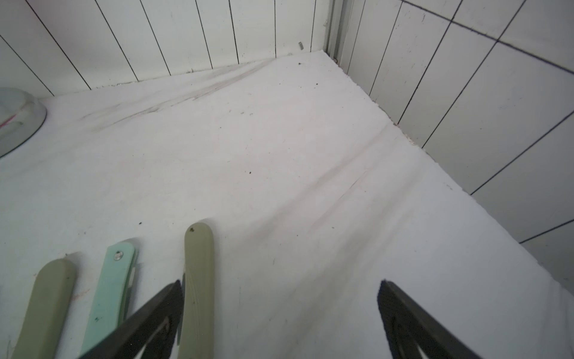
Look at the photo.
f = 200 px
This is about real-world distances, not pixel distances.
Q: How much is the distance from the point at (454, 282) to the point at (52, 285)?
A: about 30.1 cm
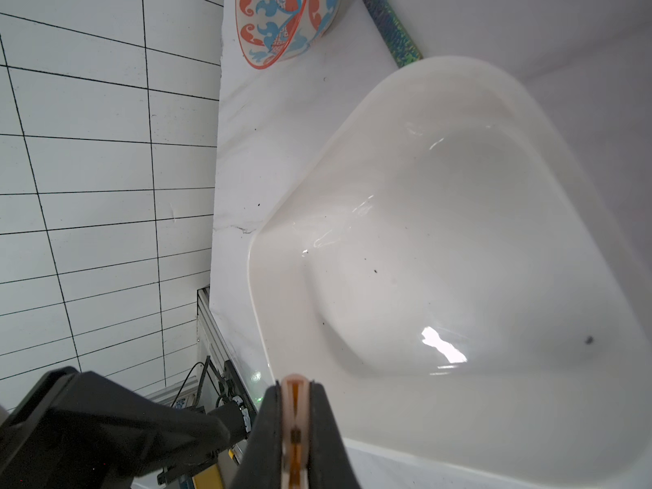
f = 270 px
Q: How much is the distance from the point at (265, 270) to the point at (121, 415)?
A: about 16.4 cm
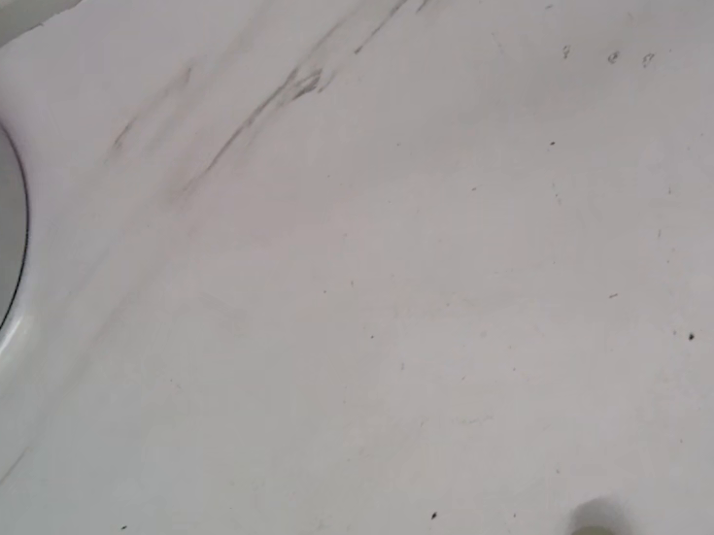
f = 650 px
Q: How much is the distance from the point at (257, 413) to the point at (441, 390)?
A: about 7.9 cm
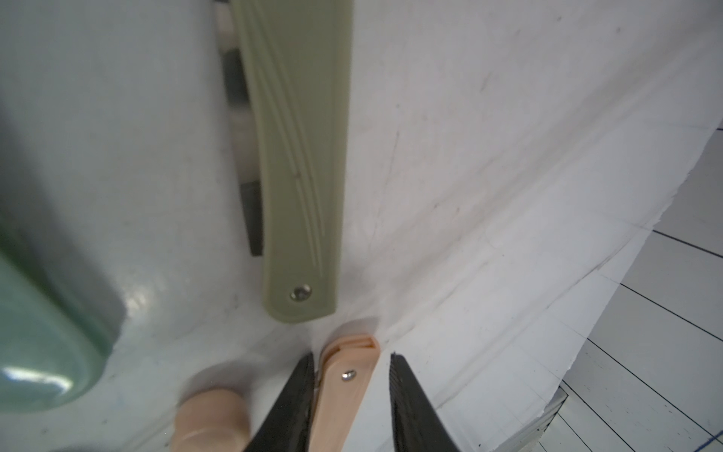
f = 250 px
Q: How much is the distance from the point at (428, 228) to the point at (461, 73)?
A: about 4.4 cm
